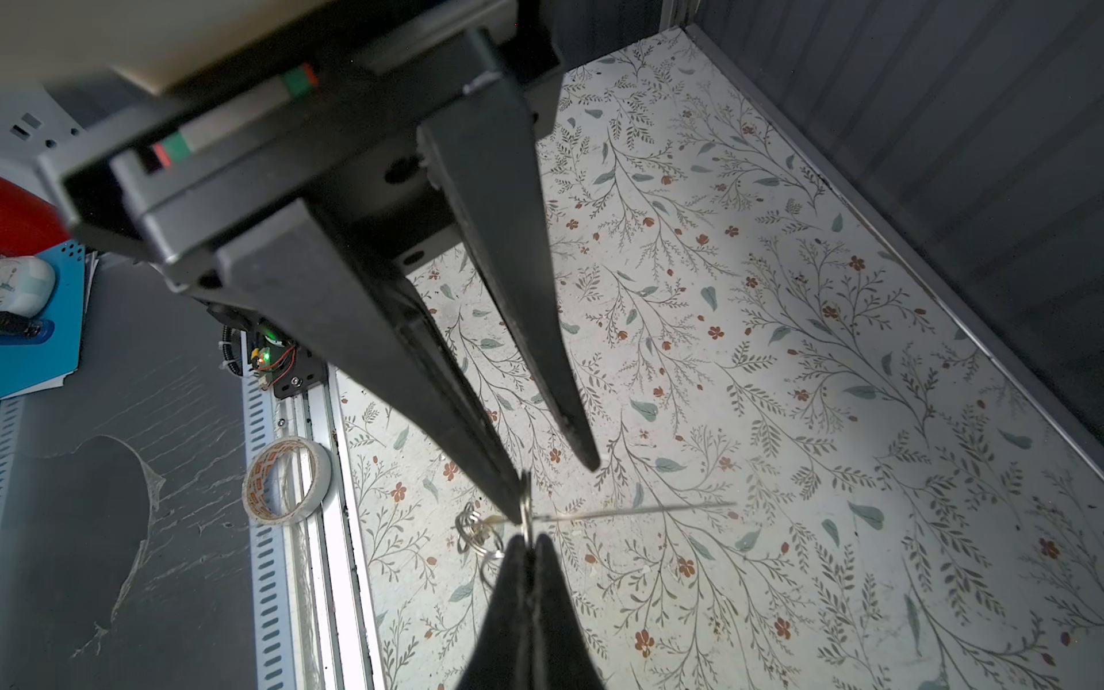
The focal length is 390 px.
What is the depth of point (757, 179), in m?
0.539
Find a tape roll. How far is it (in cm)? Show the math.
Position in the image: (289, 444)
Opposite edges: (248, 468), (324, 496)
Size in pixels = sqrt((324 - 248)^2 + (496 - 468)^2) = 81 px
Actual size ≈ 9.9 cm
Distance from the camera = focal length * actual size / size in pixels = 390 * 9.9 / 81 = 47.7 cm
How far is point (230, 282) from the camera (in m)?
0.067
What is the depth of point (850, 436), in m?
0.405
